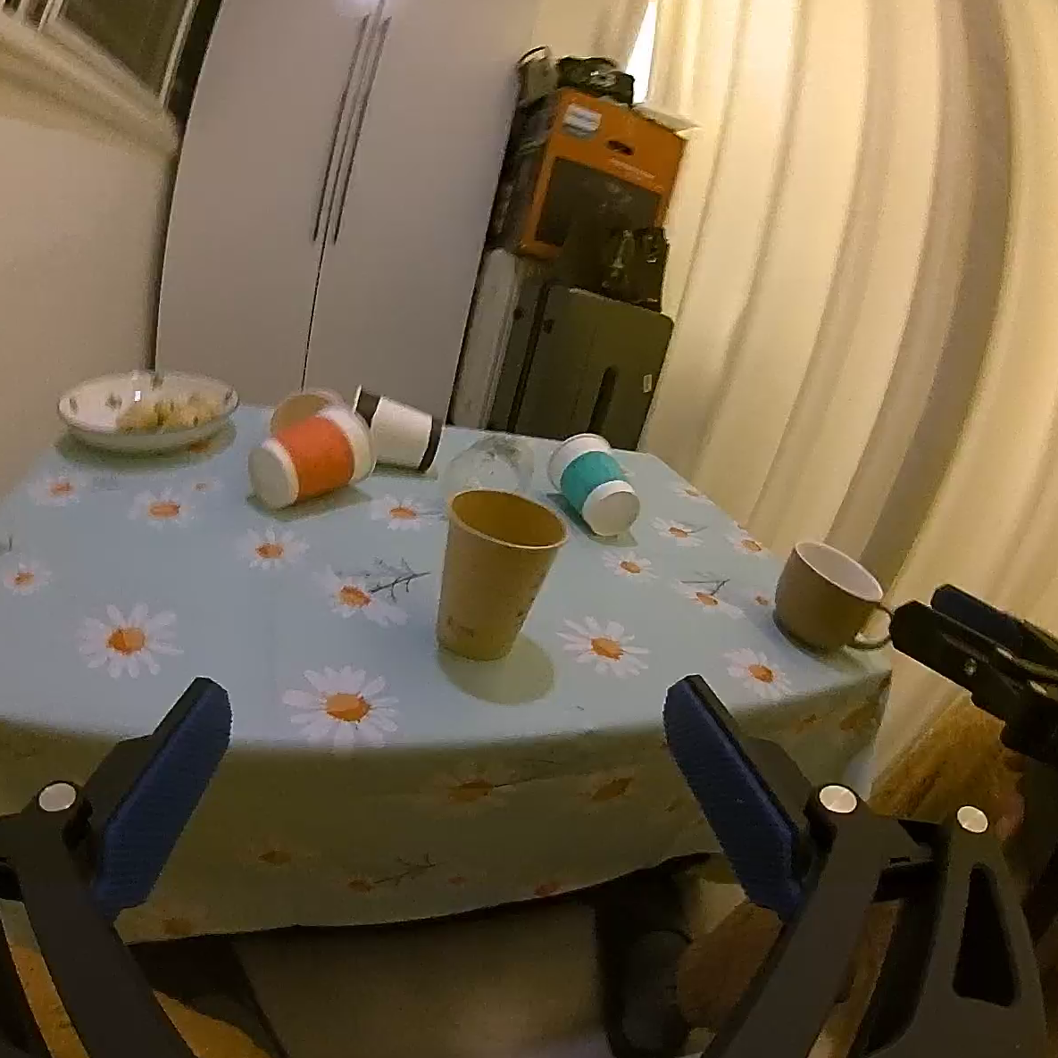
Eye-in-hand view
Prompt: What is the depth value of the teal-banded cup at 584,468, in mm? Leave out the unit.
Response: 533

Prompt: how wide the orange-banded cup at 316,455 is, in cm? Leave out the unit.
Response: 6.5

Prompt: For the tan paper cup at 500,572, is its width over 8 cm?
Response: No.

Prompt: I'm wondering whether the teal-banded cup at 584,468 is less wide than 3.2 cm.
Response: No.

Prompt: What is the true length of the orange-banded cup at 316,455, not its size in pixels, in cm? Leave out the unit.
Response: 11.0

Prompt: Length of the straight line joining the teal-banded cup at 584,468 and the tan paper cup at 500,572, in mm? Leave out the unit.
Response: 271

